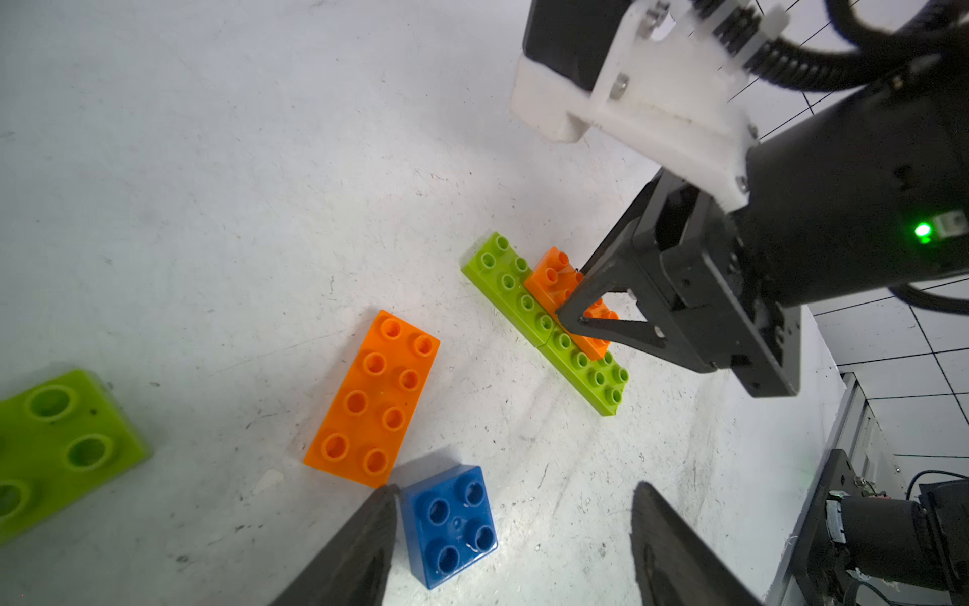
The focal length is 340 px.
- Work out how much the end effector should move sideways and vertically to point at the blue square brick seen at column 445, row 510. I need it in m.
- Left 0.019 meters, then down 0.037 meters.
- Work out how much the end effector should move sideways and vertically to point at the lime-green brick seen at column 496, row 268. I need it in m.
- Right 0.001 meters, then up 0.017 meters.
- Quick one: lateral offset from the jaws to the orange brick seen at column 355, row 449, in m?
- Left 0.054 meters.
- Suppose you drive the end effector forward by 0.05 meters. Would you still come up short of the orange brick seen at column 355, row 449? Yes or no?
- No.
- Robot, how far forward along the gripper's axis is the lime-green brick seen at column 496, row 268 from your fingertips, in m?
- 0.119 meters.
